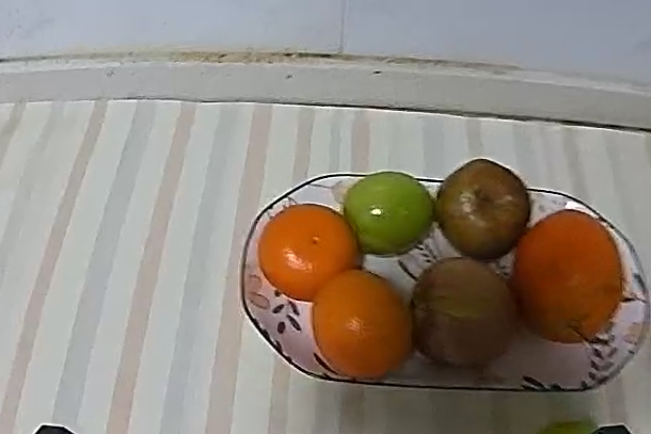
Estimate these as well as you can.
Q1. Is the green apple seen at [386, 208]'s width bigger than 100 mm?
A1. no

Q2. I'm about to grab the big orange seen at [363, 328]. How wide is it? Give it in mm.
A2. 56

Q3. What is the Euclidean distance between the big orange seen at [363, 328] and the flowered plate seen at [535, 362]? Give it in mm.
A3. 125

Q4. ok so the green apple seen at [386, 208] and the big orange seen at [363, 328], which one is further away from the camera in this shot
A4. green apple

